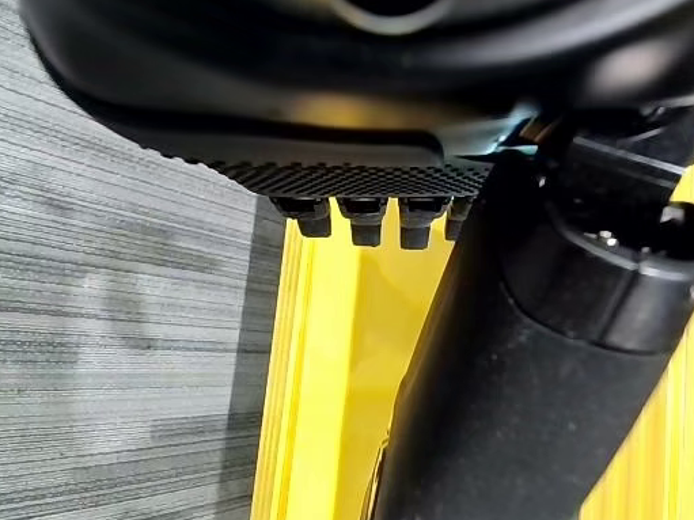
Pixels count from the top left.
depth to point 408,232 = 178 millimeters
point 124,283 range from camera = 576 millimeters
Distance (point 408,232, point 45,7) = 142 millimeters
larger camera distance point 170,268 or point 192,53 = point 170,268
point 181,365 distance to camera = 615 millimeters
